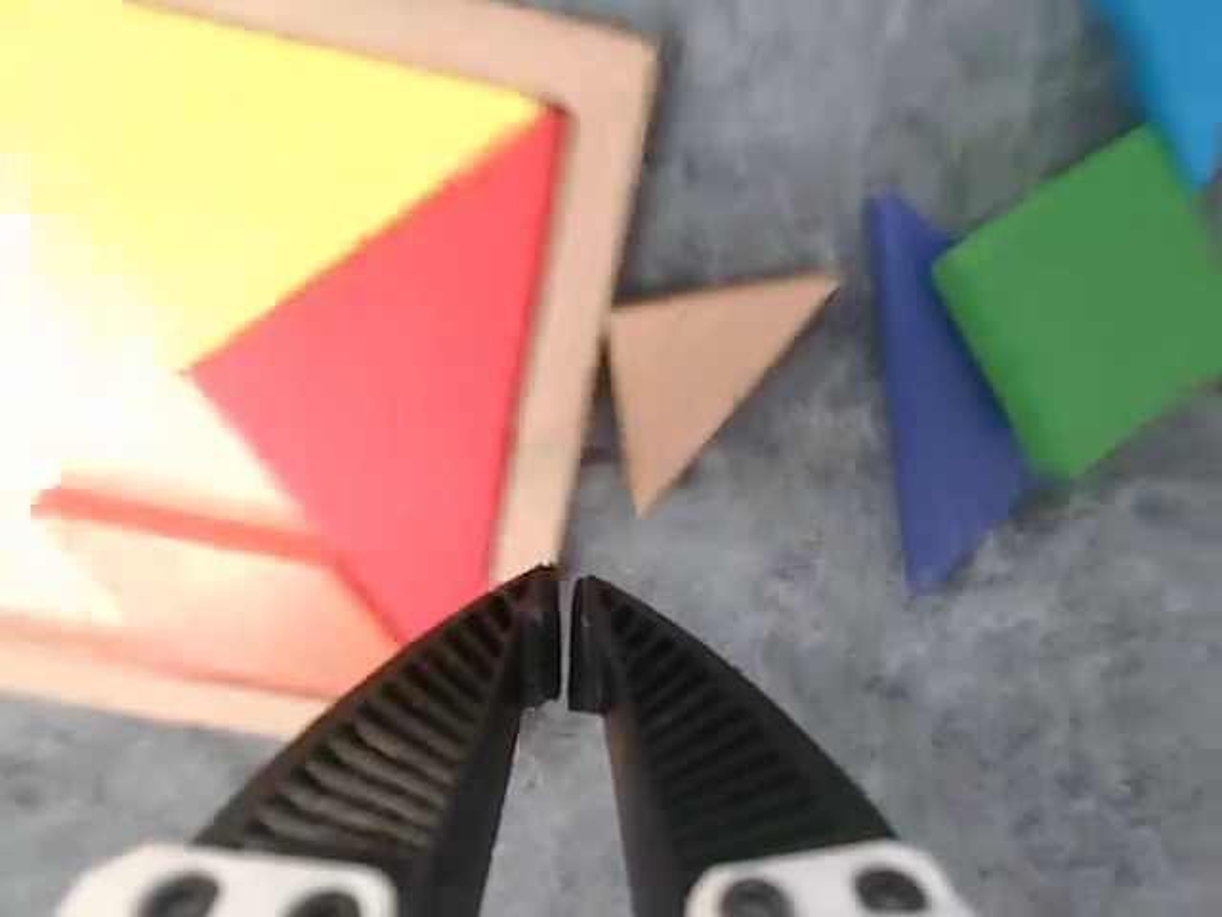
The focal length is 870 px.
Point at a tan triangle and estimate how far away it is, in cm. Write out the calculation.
Pixel: (692, 365)
Opposite edges: (629, 304), (742, 401)
Size in the image = √((742 - 629)² + (401 - 304)²) = 149 px
Physical size ≈ 2.3 cm
Depth = focal length × physical size / size in the image = 870 × 2.3 / 149 = 13.4 cm
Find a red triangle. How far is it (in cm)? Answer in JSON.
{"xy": [411, 423], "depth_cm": 13.5}
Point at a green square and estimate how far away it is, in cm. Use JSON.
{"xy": [1087, 295], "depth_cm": 11.9}
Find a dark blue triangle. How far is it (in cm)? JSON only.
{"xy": [936, 449], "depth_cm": 13.5}
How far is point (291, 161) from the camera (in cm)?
12.3
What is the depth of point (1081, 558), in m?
0.15
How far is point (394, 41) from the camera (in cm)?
11.7
